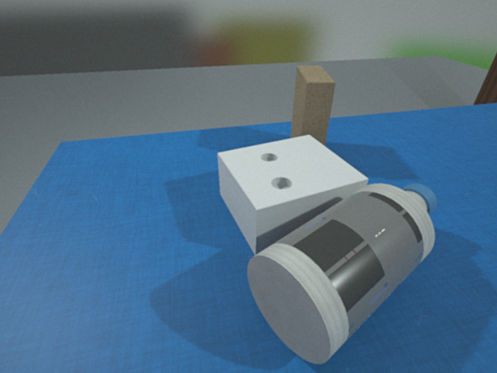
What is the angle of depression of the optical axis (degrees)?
36
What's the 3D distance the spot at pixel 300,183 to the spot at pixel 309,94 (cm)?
12
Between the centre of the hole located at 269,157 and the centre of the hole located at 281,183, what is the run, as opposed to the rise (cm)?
4
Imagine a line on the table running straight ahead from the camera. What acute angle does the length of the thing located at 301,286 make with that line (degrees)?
52
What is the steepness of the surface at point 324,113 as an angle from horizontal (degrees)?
90
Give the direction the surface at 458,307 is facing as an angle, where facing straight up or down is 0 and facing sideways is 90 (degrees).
0
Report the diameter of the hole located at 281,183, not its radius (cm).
2
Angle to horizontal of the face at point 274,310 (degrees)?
90
